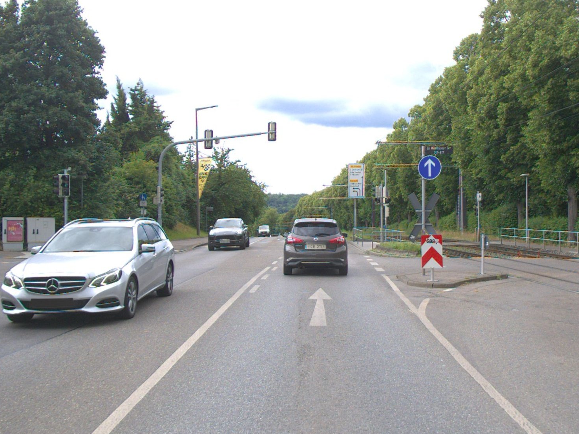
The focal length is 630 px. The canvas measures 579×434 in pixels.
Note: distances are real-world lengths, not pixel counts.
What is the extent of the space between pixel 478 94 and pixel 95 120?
25405 mm

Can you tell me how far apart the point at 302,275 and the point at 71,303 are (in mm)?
8040

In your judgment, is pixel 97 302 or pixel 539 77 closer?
pixel 97 302

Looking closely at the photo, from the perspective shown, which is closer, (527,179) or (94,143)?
(94,143)

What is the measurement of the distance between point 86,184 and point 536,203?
26.6 metres

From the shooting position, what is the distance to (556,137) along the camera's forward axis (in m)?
33.1

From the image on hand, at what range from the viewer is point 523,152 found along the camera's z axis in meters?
39.3

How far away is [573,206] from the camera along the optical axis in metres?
33.8

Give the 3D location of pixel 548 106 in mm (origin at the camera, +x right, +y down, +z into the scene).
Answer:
(13517, -5495, 32393)

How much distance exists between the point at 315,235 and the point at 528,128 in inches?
965

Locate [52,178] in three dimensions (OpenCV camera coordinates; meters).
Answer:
(-10.79, -1.67, 29.62)

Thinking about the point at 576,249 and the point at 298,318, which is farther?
the point at 576,249

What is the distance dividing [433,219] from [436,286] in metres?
55.6

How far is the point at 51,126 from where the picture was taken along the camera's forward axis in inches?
1155

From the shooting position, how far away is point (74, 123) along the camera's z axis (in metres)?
30.2

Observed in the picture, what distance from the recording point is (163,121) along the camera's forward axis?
61.4m

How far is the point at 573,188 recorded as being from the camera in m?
33.8

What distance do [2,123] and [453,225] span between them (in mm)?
42278

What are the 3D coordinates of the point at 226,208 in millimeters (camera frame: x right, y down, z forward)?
(-7402, -956, 75636)

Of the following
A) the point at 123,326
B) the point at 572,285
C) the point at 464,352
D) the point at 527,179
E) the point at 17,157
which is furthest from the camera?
the point at 527,179

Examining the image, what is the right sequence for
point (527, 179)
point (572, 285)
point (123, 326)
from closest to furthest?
1. point (123, 326)
2. point (572, 285)
3. point (527, 179)

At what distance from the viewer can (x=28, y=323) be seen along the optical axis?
9.76 metres

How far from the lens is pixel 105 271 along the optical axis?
988 centimetres
